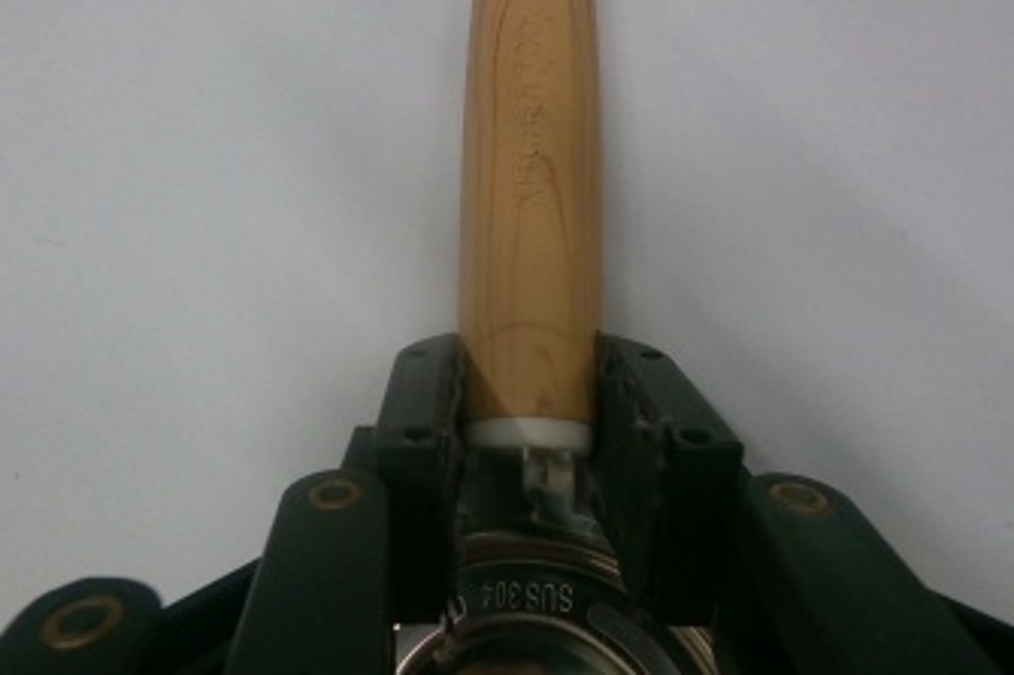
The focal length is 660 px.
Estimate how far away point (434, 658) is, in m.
0.084
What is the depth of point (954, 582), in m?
0.109
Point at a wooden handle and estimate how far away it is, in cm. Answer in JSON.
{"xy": [531, 143], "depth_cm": 9.5}
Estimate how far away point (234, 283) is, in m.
0.120
